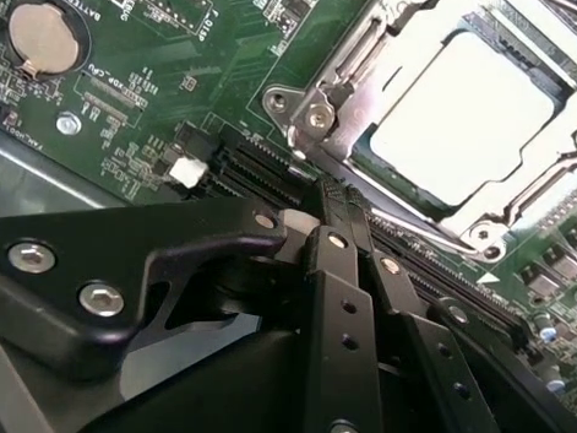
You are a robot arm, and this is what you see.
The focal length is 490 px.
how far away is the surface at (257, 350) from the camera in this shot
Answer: 0.081 m
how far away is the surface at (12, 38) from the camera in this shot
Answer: 0.143 m
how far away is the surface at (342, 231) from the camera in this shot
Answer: 0.129 m
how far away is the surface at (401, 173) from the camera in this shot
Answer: 0.155 m
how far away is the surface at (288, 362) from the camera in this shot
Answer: 0.081 m
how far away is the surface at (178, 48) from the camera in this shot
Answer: 0.147 m
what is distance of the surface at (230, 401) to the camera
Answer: 0.069 m
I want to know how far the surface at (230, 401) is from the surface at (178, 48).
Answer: 0.112 m
